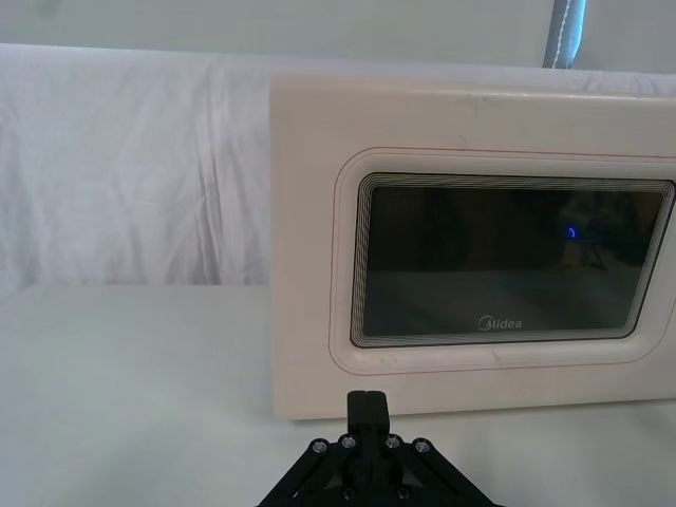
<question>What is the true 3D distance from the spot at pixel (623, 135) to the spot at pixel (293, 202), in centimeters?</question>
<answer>21.3</answer>
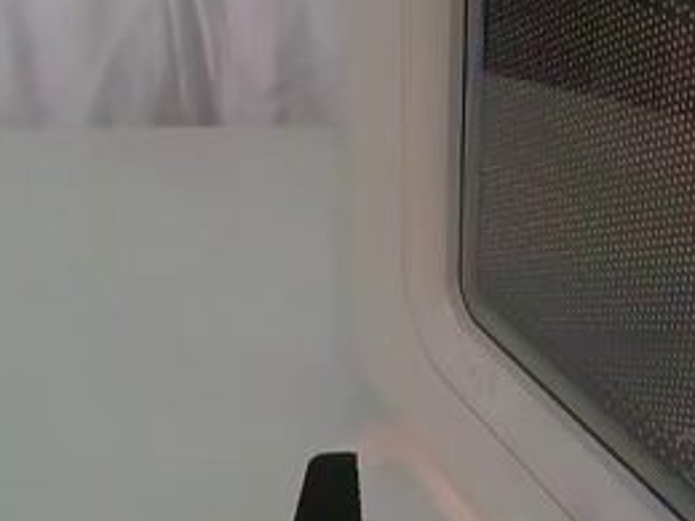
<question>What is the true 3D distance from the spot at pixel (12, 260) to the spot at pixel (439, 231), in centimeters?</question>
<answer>26.3</answer>
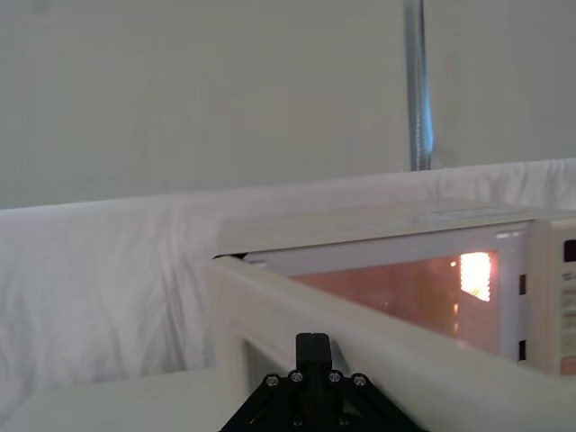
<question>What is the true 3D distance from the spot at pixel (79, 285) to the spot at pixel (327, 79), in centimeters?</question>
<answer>73.1</answer>
